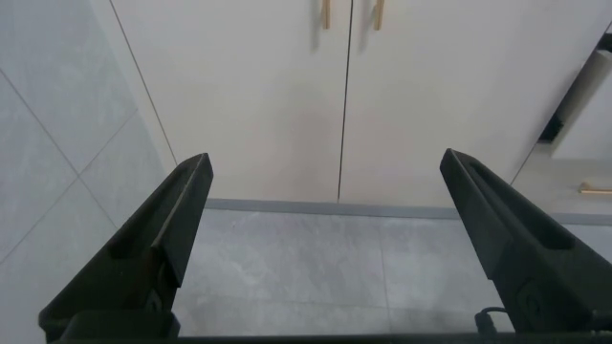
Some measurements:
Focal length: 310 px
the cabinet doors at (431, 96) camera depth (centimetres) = 61.6
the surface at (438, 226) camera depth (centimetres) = 94.3
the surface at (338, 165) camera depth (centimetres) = 77.0
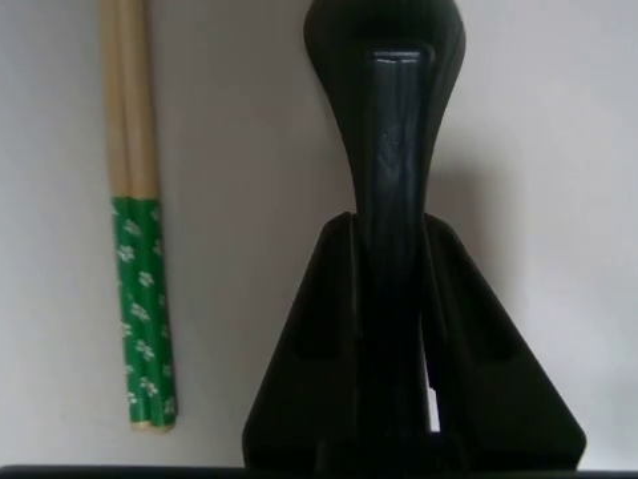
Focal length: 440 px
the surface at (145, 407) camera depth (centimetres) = 14.5
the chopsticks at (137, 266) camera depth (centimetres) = 14.3
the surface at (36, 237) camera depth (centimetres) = 15.0
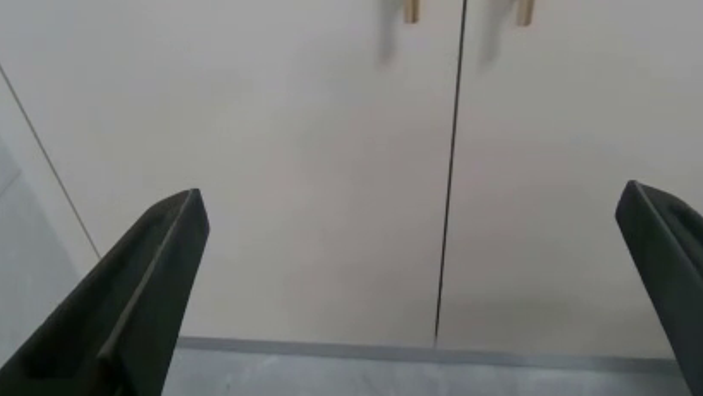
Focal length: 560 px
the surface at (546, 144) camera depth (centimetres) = 51.8
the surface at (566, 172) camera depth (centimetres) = 53.6
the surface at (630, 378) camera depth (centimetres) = 83.0
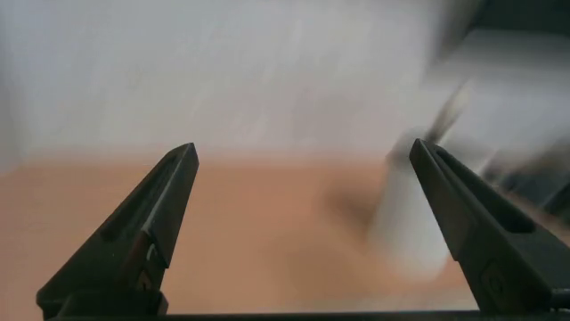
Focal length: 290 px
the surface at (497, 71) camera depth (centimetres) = 102.5
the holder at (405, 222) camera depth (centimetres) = 51.5
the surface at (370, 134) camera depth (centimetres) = 103.9
